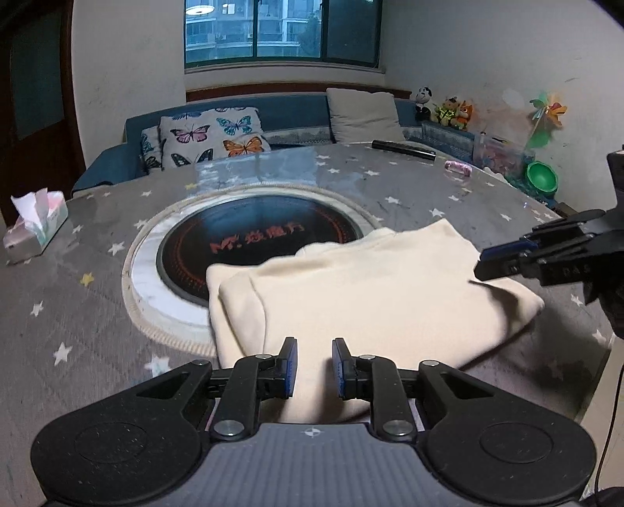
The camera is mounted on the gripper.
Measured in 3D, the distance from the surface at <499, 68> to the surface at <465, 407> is 250.6 cm.
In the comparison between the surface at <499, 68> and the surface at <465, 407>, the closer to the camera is the surface at <465, 407>.
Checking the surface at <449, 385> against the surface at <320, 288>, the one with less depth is the surface at <449, 385>.
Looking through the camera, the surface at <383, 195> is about 42.8 cm away.
